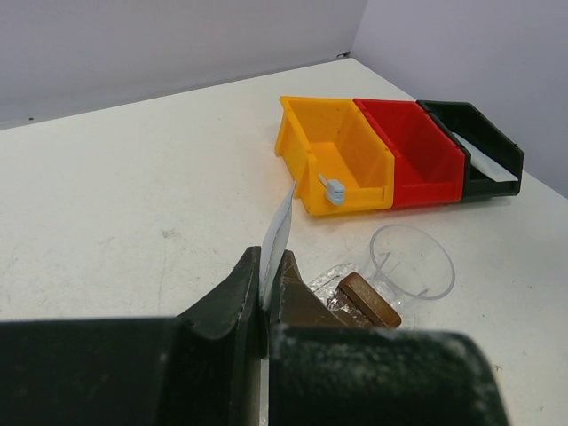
[request] need width of the yellow bin at pixel column 326, row 141
Roughly is fine.
[reply] Around 16 cm
